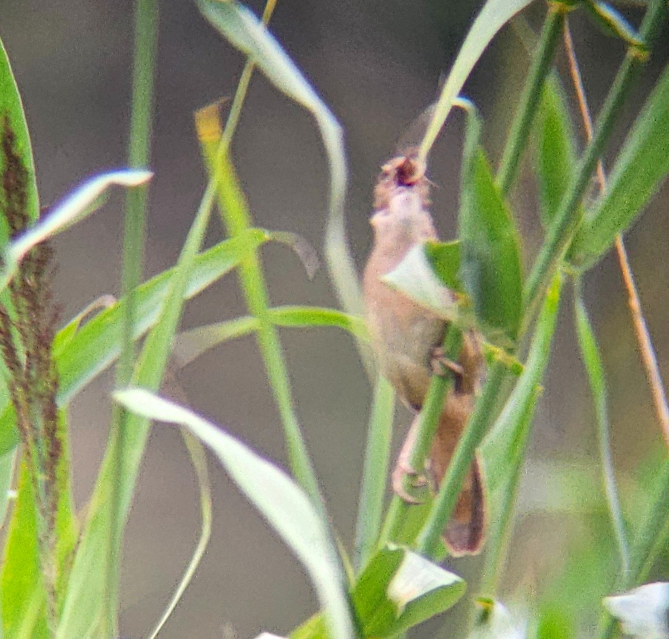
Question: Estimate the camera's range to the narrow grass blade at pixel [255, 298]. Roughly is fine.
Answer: 0.42 meters.

